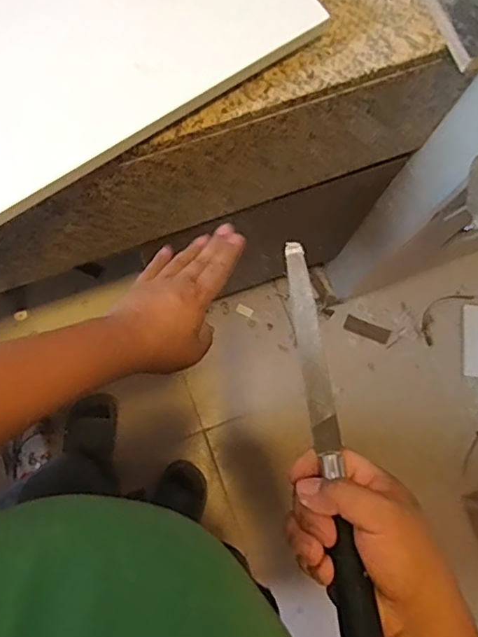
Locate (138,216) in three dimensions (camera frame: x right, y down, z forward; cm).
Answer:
(-12.8, -12.8, 68.7)

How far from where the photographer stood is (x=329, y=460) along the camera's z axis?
1.325ft

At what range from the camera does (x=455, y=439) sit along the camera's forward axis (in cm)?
141.3

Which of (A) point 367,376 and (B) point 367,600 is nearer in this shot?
(B) point 367,600

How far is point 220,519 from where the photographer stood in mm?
1303

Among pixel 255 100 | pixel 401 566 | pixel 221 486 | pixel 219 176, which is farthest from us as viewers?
pixel 221 486

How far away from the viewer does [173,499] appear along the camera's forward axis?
1.277 meters

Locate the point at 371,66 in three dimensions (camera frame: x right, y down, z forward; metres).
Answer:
(0.134, -0.258, 0.573)

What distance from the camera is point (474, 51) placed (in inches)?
22.10

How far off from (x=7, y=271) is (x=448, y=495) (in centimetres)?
117.7

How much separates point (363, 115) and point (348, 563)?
1.651 feet

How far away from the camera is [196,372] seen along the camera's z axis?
1.417 meters

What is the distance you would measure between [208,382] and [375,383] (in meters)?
0.428

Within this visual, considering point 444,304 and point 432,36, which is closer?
point 432,36

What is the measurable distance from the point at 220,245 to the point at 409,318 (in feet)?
3.331

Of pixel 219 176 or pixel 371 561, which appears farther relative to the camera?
pixel 219 176

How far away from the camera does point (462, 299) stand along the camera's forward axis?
145.9 centimetres

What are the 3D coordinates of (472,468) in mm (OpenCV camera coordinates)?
(564, 364, 1398)

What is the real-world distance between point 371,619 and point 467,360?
119.0 cm

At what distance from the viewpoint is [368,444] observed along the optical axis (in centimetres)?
143.9

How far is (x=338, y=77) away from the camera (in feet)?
1.866

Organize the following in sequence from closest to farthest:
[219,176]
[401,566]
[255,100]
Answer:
[401,566] → [255,100] → [219,176]
